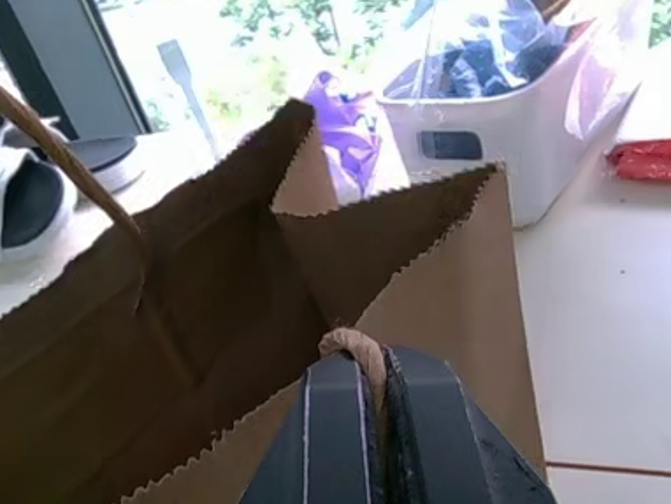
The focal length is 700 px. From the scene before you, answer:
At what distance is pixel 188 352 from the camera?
276 mm

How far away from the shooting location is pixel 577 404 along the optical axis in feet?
0.955

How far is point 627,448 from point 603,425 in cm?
1.4

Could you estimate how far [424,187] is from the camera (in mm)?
167

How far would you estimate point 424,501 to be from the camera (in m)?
0.064

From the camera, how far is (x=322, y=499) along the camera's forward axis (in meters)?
0.065

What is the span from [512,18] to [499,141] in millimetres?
76

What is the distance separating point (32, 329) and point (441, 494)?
218 millimetres

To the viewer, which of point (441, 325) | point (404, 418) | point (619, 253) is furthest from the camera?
point (619, 253)

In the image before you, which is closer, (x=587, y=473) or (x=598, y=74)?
(x=587, y=473)

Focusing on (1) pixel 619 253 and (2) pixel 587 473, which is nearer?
(2) pixel 587 473

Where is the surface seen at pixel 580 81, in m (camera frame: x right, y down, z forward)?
(0.139, -0.095, 0.407)

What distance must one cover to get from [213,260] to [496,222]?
12.1 cm

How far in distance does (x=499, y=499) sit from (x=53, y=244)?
1.867 ft

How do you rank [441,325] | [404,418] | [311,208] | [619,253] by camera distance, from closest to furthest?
[404,418], [441,325], [311,208], [619,253]

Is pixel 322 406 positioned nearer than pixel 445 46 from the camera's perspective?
Yes

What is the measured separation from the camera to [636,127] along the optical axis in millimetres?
415

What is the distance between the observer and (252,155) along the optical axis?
0.233 m

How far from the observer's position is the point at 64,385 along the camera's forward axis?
0.865ft

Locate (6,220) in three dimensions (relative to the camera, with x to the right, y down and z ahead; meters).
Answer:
(-0.275, -0.026, 0.579)

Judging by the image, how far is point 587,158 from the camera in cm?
45.4

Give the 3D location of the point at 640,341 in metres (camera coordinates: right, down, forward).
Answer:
(0.137, 0.041, 0.312)

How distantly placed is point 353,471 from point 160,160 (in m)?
0.618
